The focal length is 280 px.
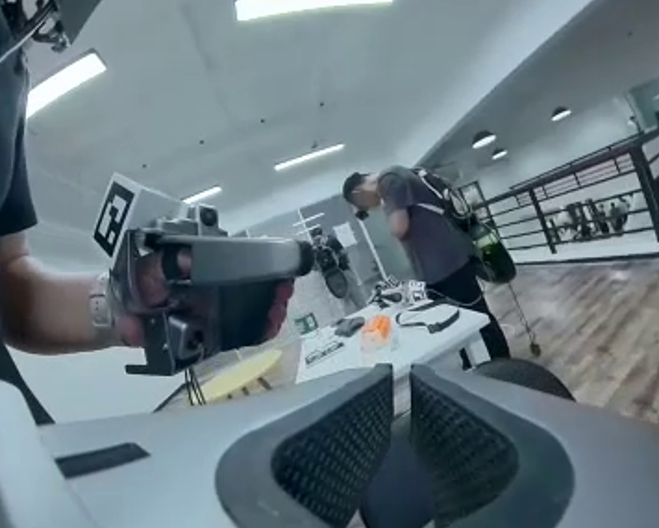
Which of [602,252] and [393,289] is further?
[602,252]

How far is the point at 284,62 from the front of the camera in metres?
3.12

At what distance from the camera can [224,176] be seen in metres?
5.48

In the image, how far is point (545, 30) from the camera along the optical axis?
143.6 cm

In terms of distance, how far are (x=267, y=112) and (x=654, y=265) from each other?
17.117 feet

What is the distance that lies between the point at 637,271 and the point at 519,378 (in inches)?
89.68

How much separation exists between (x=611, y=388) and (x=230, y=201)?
19.531 ft

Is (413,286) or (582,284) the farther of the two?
(582,284)

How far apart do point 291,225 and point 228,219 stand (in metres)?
1.24

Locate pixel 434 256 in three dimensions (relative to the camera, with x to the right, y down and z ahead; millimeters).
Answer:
(501, -29, 1291)

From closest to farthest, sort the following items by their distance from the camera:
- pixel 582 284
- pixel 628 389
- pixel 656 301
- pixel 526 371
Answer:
1. pixel 526 371
2. pixel 628 389
3. pixel 656 301
4. pixel 582 284

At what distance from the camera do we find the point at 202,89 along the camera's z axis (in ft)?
10.43

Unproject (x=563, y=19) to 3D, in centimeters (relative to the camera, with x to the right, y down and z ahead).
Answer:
(178.6, -197.2, 122.6)

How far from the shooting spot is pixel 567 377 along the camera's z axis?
112.6 centimetres

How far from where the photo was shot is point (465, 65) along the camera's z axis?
8.411 ft

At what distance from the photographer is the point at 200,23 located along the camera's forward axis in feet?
7.09

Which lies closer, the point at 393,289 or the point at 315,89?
the point at 393,289

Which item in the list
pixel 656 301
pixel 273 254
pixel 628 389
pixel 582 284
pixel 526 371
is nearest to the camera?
pixel 273 254

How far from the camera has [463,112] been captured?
2962 mm

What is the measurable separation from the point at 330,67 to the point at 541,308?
157.12 inches

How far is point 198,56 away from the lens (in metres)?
2.60

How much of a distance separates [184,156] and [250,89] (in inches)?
71.16

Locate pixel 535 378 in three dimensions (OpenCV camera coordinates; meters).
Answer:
(0.377, 0.235, 0.430)
